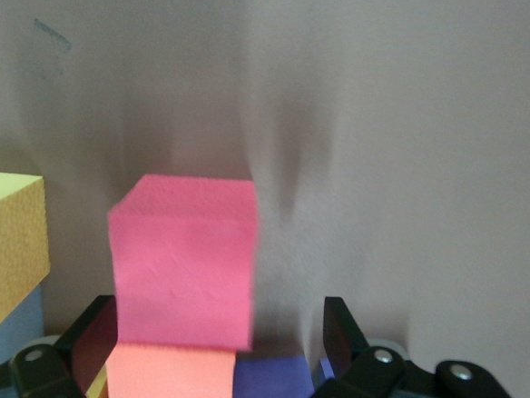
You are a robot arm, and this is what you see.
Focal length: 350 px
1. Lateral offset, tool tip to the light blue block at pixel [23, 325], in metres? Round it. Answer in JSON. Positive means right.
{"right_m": -0.11}
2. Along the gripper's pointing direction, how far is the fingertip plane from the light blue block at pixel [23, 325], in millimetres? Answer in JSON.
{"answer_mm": 31}
